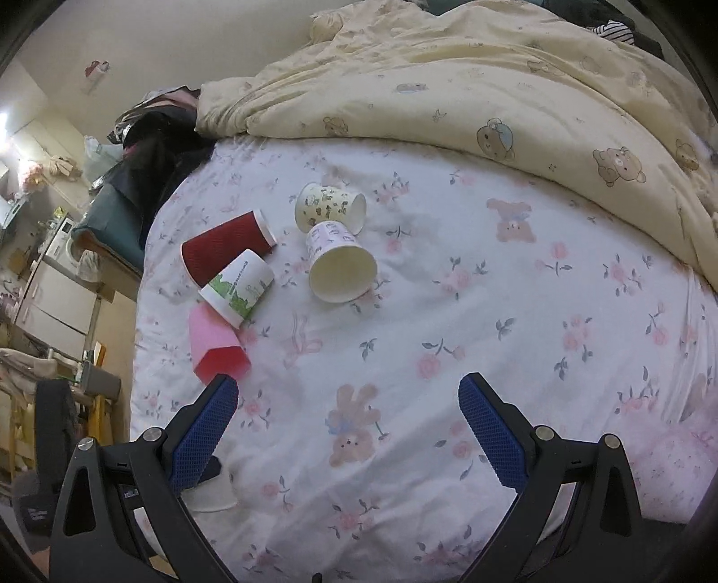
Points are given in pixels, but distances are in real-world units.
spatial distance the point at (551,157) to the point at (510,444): 0.30 m
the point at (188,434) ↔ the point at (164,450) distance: 0.01 m
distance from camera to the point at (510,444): 0.07 m
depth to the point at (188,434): 0.07 m
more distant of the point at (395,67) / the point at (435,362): the point at (395,67)
